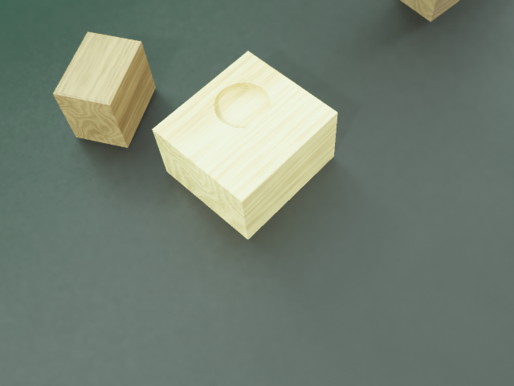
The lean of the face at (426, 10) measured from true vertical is 0 deg.
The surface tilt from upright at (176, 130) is 90 deg.
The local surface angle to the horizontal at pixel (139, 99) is 90 deg.
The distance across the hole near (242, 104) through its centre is 3.1 centimeters.
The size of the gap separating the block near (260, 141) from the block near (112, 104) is 3.0 centimeters.
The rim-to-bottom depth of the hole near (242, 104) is 0.5 centimeters.
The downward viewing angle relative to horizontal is 60 deg.
